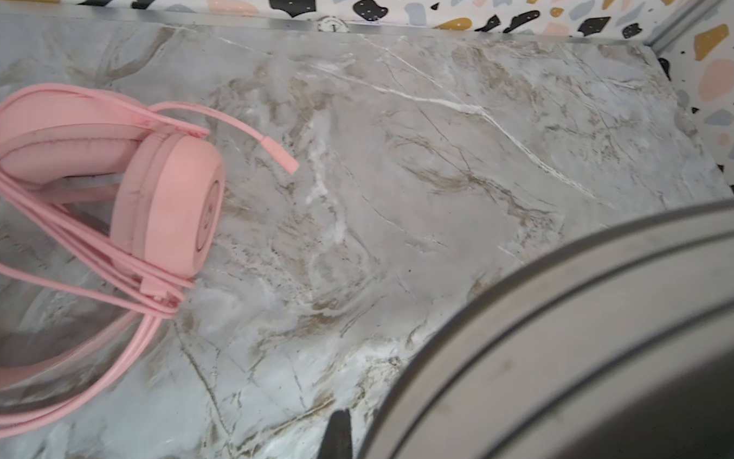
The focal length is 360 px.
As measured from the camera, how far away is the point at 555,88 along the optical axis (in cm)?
52.3

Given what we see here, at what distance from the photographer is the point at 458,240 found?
1.267ft

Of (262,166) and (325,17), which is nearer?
(262,166)

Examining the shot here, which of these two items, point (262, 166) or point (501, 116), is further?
point (501, 116)

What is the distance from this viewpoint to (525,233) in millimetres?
415

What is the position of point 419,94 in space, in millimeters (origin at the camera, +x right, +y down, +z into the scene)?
(64, -153, 443)

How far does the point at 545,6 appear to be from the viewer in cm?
54.3

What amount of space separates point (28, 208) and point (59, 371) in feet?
0.372

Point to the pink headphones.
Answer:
(79,199)

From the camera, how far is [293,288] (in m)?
0.320

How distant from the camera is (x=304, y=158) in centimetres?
36.7

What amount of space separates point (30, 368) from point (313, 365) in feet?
0.606

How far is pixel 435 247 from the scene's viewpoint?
0.375 m

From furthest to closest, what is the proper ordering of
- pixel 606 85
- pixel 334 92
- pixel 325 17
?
pixel 606 85, pixel 325 17, pixel 334 92

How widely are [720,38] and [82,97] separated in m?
0.874

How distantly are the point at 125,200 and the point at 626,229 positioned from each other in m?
0.243

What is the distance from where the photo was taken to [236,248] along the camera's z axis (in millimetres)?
318

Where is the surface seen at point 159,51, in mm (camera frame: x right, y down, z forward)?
(-207, -166, 363)
